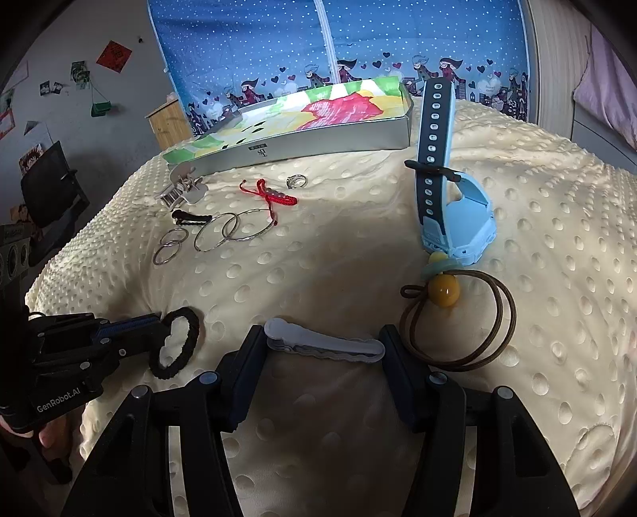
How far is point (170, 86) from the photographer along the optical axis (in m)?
1.673

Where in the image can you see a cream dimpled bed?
[537,222]

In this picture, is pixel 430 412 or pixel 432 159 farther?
pixel 432 159

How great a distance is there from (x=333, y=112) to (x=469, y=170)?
274 mm

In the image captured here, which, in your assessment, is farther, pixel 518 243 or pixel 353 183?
pixel 353 183

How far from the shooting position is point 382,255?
14.3 centimetres

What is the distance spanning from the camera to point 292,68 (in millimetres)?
672

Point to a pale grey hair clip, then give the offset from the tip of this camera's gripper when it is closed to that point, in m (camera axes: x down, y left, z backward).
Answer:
[325, 342], offset (-0.004, -0.001, 0.025)

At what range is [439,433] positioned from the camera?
0.161 ft

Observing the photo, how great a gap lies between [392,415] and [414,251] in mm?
96

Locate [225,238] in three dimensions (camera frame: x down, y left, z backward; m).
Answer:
(-0.023, 0.073, -0.180)

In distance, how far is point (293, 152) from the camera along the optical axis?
0.814 feet

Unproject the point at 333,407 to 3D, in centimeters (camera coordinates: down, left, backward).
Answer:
(5.8, -0.6, -9.0)

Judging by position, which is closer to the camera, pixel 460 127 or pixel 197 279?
pixel 197 279

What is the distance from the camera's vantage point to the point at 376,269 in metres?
0.136

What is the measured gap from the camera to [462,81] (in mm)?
537

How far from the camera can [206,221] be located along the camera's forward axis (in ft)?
0.669

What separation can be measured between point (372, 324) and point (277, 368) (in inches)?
1.94

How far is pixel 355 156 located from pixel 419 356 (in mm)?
203

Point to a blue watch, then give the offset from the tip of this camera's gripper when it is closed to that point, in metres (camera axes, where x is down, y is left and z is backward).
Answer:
[458, 222], offset (-0.065, -0.086, -0.007)
